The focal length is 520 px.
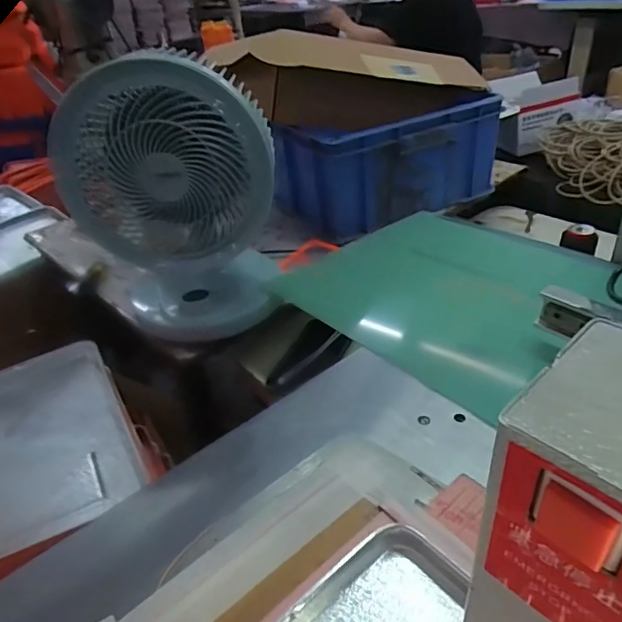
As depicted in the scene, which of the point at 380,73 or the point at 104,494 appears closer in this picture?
the point at 104,494

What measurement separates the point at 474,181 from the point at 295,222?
1.040 ft

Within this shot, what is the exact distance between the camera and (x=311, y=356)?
2.204ft

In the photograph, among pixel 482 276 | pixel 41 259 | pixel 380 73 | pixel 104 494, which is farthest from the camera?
pixel 41 259

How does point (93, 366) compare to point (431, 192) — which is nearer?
point (93, 366)

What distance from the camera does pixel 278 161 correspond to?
0.862 meters

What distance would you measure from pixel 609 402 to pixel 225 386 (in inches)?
31.29

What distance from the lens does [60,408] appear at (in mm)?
580

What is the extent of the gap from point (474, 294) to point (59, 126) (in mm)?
522

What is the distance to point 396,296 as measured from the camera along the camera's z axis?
26.32 inches

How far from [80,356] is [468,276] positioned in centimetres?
49.9

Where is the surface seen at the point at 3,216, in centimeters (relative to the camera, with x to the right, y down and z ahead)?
(-72.3, -22.2, 121.2)

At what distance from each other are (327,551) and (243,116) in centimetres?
39.8

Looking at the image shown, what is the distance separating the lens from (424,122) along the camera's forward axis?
762mm

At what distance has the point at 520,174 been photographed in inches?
39.67

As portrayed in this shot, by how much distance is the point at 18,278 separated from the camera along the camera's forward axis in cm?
105.1

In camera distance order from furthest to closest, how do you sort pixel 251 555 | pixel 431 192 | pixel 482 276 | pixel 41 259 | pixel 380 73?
pixel 41 259 > pixel 431 192 > pixel 380 73 > pixel 482 276 > pixel 251 555

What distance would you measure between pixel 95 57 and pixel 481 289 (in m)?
1.444

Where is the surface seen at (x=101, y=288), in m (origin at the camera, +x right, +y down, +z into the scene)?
(-0.325, -0.035, 0.802)

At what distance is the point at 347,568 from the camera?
1.056 ft

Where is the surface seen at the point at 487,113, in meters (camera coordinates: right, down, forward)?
(0.281, -0.314, 0.823)

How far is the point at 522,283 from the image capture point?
0.648 m

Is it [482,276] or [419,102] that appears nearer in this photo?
[482,276]
